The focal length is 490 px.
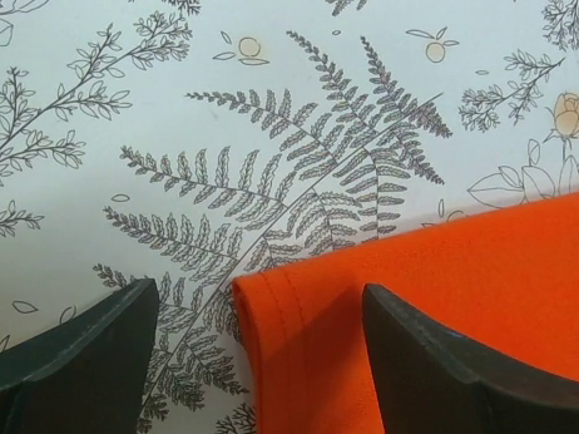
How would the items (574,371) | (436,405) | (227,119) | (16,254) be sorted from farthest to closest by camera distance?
1. (574,371)
2. (227,119)
3. (16,254)
4. (436,405)

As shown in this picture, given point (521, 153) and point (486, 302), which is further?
point (521, 153)

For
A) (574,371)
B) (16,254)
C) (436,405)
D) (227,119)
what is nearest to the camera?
(436,405)

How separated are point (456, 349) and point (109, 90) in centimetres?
12.5

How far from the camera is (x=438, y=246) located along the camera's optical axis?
0.17 metres

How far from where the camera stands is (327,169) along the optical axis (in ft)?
0.57

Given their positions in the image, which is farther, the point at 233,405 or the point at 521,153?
the point at 521,153

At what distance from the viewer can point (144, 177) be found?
15.4cm

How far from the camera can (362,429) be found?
0.527 feet

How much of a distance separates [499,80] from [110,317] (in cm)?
17.2

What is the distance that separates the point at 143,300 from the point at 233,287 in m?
0.03

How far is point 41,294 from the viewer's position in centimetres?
14.0

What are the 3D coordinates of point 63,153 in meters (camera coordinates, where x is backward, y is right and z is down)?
(-0.147, -0.069, -0.019)

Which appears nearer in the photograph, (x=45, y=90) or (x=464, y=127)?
(x=45, y=90)

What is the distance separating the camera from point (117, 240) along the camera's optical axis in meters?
0.15

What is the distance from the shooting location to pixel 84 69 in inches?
5.97

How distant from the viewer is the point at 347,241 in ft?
0.57

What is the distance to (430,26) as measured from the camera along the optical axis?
193 millimetres

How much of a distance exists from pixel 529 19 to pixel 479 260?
0.350 ft

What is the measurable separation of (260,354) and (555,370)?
0.12 meters

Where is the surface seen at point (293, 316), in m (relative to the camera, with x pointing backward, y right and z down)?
(-0.149, 0.001, 0.030)

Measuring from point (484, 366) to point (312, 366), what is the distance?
7.6cm

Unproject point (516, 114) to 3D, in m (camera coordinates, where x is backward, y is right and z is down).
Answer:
(-0.201, 0.090, -0.040)
